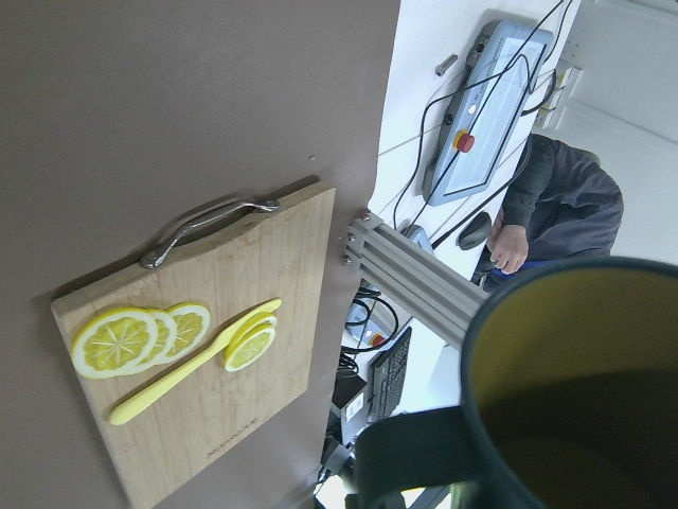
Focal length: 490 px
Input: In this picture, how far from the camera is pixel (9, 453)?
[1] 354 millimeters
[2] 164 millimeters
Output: 1
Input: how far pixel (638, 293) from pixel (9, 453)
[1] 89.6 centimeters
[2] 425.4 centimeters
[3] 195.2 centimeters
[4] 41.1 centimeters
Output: 4
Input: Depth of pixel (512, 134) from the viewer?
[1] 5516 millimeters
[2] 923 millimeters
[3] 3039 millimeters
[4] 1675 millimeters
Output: 2
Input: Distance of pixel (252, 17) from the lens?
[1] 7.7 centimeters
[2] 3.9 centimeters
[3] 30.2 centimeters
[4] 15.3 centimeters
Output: 3
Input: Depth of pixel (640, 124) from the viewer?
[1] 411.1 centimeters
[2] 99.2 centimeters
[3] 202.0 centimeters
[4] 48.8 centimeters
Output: 3
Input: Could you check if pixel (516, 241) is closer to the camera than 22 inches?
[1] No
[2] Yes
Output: 1
